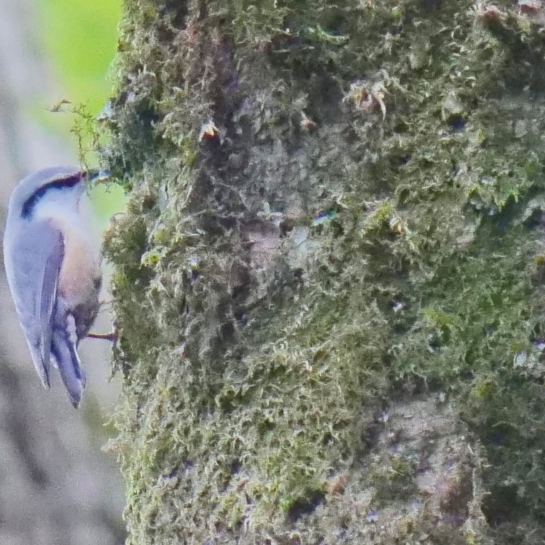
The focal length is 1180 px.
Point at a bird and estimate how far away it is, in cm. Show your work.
Pixel: (54, 270)
Endpoints: (49, 168), (75, 407)
Size in the image = sqrt((75 - 49)^2 + (407 - 168)^2) = 240 px
Physical size: about 12.3 cm
Depth = focal length * physical size / size in the image = 1180 * 12.3 / 240 = 60.5 cm
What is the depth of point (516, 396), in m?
0.35
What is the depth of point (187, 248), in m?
0.39
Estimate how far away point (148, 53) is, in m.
0.40
